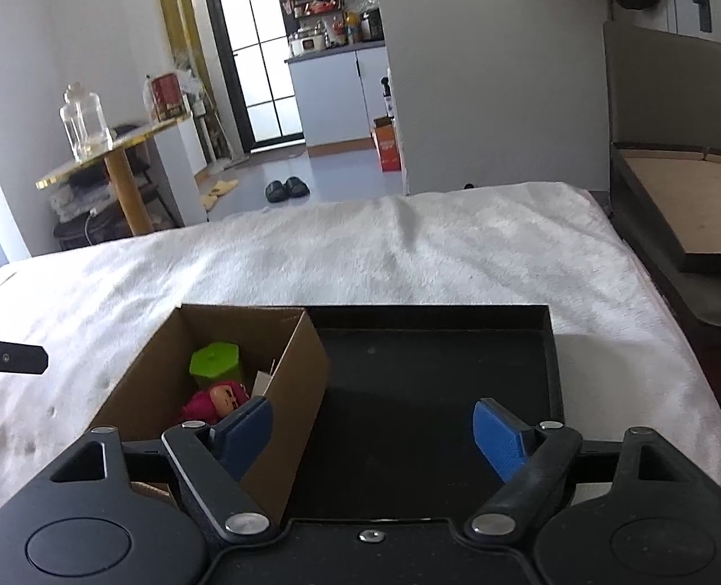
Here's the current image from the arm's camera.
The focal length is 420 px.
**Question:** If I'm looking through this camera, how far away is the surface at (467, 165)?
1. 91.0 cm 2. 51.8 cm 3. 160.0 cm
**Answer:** 3

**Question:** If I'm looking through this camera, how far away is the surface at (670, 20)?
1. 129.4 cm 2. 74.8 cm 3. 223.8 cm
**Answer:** 2

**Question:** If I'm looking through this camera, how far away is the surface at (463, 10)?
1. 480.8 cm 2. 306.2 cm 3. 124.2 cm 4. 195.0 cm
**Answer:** 3

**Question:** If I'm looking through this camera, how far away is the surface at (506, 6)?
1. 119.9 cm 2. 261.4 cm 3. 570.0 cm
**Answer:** 1

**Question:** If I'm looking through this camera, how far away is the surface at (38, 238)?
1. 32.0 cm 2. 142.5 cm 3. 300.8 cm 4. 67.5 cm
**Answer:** 2

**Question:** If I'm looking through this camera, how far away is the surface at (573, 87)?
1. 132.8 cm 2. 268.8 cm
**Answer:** 1

